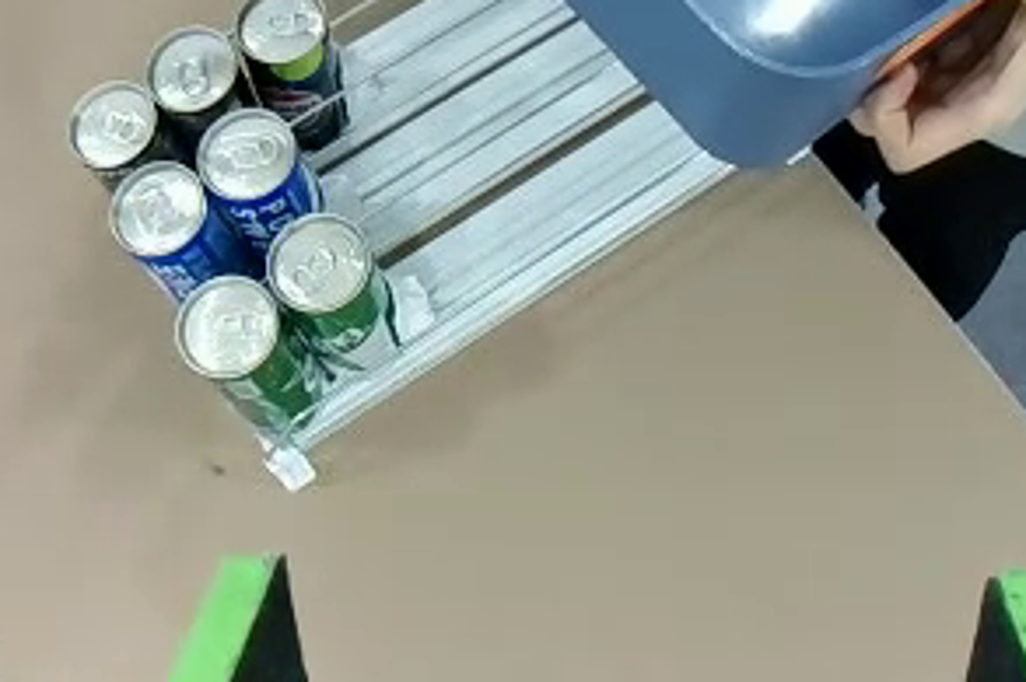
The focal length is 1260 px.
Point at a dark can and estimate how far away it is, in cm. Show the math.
Position in the image: (292, 57)
Endpoints: (250, 82), (336, 53)
Span in the image = sqrt((336 - 250)^2 + (82 - 53)^2) = 91 px
Physical span ≈ 5.2 cm
Distance = focal length * physical span / span in the image = 1260 * 5.2 / 91 = 72.0 cm
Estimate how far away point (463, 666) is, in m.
0.669
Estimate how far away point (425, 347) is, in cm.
72.5
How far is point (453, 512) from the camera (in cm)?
69.9
